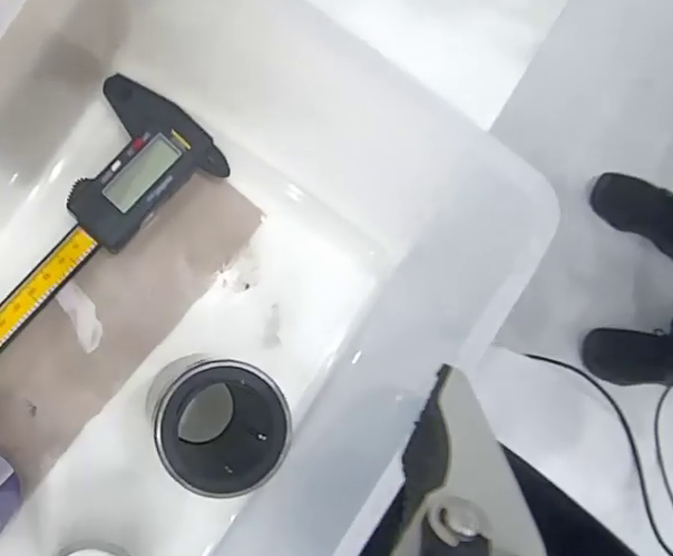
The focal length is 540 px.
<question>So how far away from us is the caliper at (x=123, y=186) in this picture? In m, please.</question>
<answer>0.237 m</answer>
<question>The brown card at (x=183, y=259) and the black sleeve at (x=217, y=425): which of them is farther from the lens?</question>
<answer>the brown card</answer>
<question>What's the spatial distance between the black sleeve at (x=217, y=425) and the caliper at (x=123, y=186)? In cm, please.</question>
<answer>11.8 cm</answer>
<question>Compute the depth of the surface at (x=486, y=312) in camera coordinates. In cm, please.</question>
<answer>20.4 cm</answer>
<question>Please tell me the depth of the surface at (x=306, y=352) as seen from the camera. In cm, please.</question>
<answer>27.5 cm</answer>
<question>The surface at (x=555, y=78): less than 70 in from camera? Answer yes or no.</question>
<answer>yes</answer>
